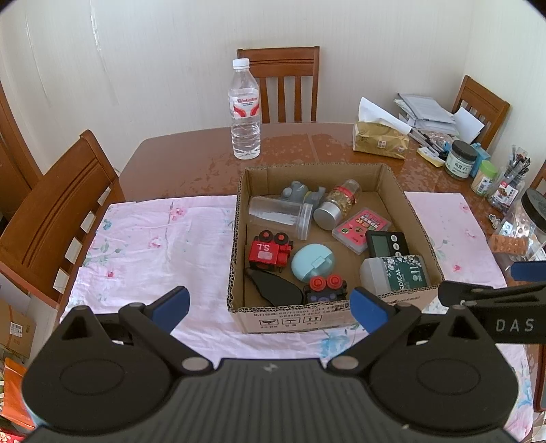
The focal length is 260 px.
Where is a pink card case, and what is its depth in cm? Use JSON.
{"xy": [361, 227], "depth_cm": 36.5}
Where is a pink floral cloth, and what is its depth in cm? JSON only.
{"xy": [157, 239], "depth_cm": 40.1}
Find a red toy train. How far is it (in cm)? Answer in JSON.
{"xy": [268, 252], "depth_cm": 32.3}
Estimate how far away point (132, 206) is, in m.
0.457
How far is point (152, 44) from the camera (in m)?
0.895
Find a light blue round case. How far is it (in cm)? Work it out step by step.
Position in the image: (312, 262)
Opposite edges: (291, 268), (333, 255)
Size in the image = sqrt((333 - 291)^2 + (268 - 255)^2) = 44 px
Physical size: about 5.8 cm
Distance = focal length * physical size / size in the image = 260 * 5.8 / 44 = 34.3 cm
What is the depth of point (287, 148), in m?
0.571
